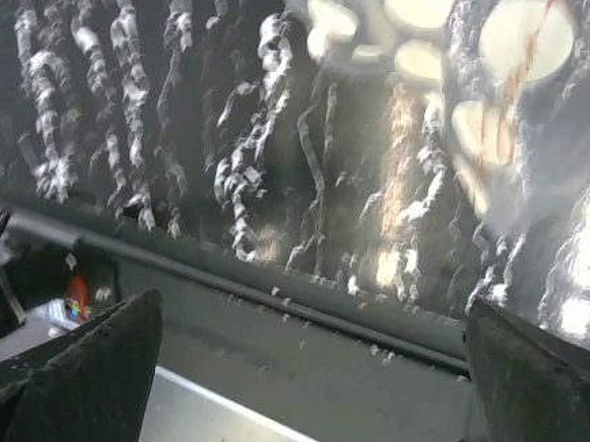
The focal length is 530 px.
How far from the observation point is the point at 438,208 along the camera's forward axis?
0.370 metres

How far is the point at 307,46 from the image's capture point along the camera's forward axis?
0.391 metres

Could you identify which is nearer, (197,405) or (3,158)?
(197,405)

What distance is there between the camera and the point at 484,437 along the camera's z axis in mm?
395

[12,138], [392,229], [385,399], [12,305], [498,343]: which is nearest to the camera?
[498,343]

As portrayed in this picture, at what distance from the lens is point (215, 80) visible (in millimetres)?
445

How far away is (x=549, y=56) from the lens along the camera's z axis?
30.7cm

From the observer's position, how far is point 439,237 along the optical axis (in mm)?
375

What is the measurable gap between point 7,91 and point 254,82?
344mm

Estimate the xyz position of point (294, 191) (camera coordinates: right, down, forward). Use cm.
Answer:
(0.0, -2.4, 43.2)

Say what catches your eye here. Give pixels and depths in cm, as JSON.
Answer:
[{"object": "bag", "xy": [484, 26], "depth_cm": 32.2}]

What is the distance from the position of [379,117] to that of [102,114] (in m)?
0.295

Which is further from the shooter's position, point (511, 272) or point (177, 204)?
point (177, 204)

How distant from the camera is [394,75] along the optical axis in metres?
0.362

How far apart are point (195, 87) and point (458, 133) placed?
22.8 cm

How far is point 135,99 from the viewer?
0.501 m

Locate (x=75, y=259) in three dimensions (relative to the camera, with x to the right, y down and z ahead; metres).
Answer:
(-0.250, 0.044, 0.614)

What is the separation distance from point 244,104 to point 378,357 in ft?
0.764
